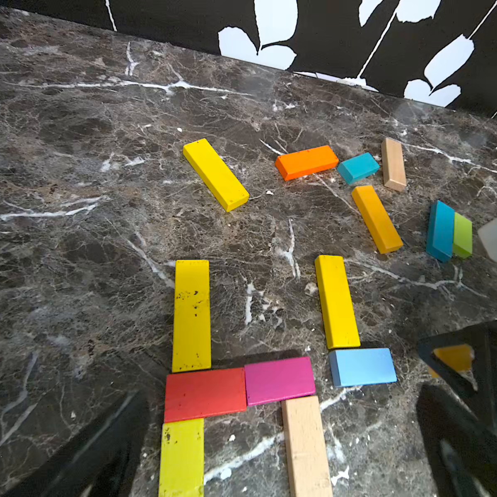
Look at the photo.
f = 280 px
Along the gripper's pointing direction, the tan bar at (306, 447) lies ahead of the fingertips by 64 millimeters.
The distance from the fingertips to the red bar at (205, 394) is 143 millimeters.
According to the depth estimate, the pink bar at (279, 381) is 233 millimeters from the camera.
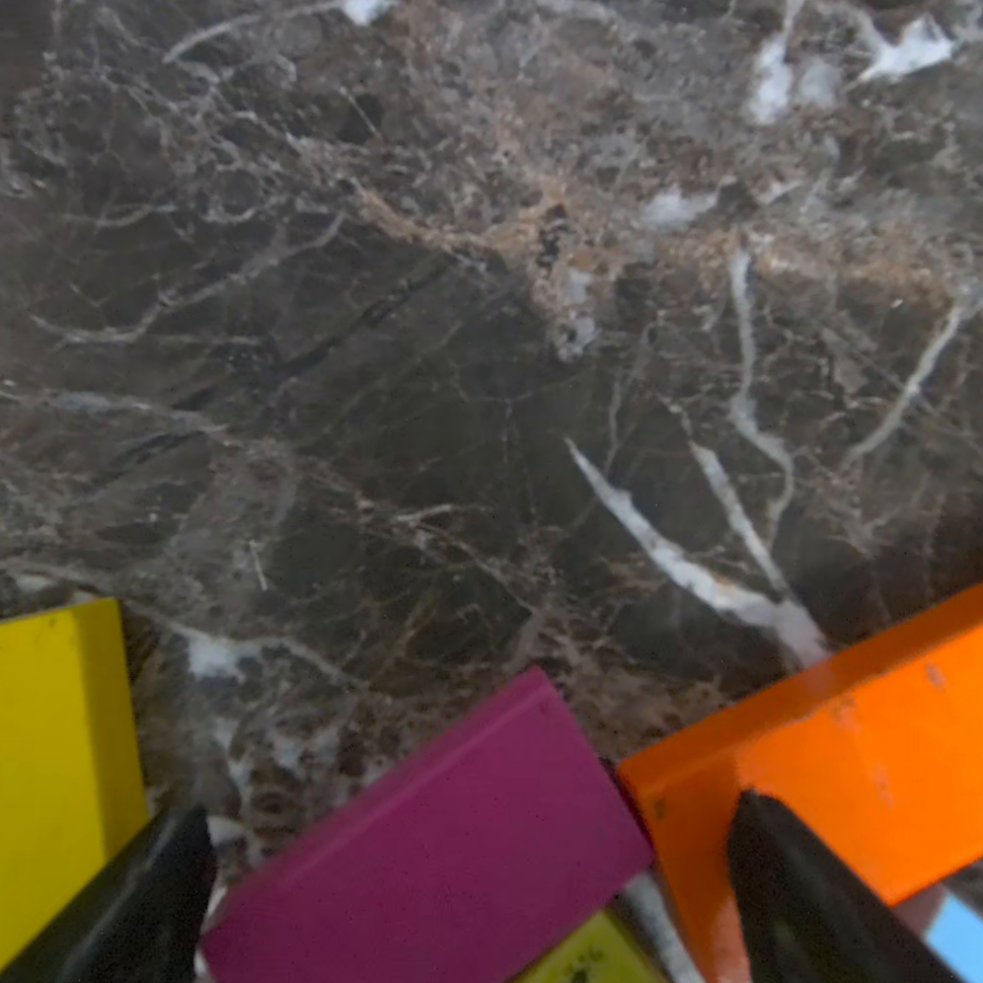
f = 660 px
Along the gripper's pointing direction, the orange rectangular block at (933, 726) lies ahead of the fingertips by 9 millimeters.
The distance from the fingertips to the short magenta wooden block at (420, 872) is 8 millimeters.
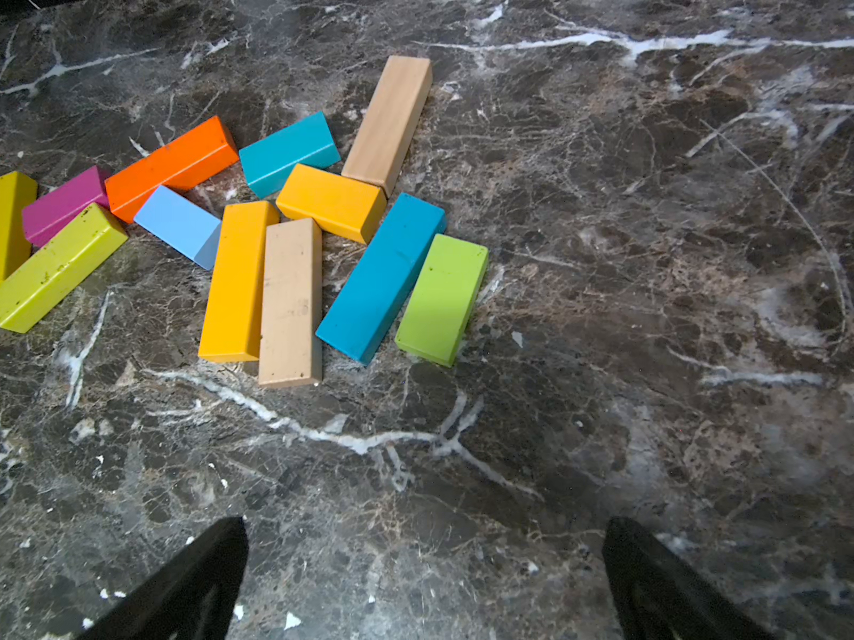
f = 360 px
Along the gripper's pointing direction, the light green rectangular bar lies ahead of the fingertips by 107 millimeters.
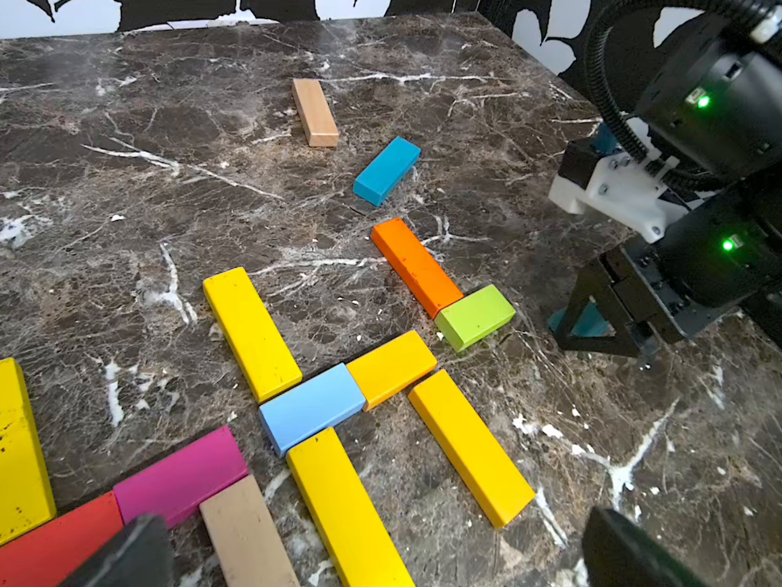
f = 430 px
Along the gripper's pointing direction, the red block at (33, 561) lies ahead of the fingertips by 57 millimeters.
